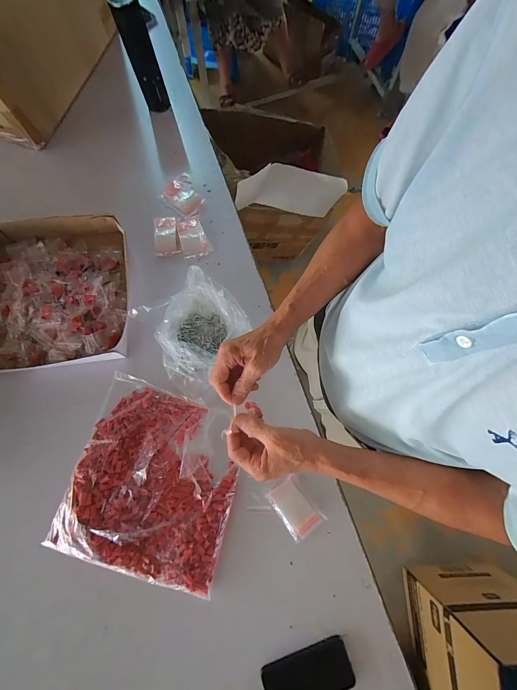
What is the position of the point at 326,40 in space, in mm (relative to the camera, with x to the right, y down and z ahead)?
(453, -2008, 1903)

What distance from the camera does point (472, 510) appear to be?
304mm

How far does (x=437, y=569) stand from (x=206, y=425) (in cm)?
125.9

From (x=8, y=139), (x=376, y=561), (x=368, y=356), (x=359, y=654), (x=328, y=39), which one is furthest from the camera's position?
(x=328, y=39)

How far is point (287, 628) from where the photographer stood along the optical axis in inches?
20.46

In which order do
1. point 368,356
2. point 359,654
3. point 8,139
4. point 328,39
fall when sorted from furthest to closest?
point 328,39
point 8,139
point 359,654
point 368,356

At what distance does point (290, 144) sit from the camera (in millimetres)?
1275

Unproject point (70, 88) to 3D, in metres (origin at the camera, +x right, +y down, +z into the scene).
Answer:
(-0.648, -0.882, 0.992)

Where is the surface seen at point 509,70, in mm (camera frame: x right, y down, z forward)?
(154, -167, 175)

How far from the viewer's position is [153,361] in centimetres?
64.8

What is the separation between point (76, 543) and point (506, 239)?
74.7 cm

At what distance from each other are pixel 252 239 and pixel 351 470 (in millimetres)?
1126

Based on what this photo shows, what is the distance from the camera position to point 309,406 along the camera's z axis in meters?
0.627

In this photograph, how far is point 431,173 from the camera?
0.768 feet

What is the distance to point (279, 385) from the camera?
63.5 centimetres

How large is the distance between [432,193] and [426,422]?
0.213 m

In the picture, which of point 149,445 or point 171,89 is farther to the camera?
point 171,89

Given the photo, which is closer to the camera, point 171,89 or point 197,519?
point 197,519

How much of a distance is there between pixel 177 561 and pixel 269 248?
1236mm

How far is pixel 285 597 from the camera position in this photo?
0.535 m

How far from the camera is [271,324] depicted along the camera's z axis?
1.284 ft

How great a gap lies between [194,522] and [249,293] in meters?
0.509

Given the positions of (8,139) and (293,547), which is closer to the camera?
(293,547)
